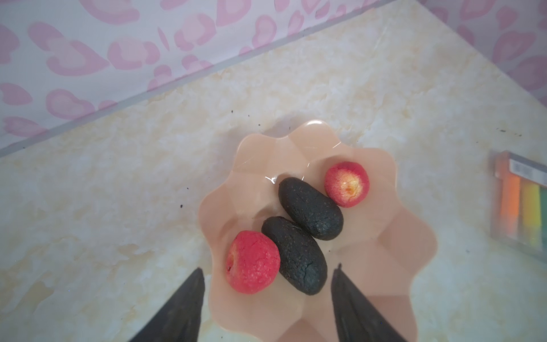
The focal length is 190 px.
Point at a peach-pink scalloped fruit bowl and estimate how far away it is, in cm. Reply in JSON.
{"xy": [384, 246], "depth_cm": 23.0}
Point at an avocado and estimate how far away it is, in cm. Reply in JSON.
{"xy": [302, 268], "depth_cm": 20.1}
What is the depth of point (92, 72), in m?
0.308
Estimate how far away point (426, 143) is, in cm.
31.9
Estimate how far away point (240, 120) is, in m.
0.331
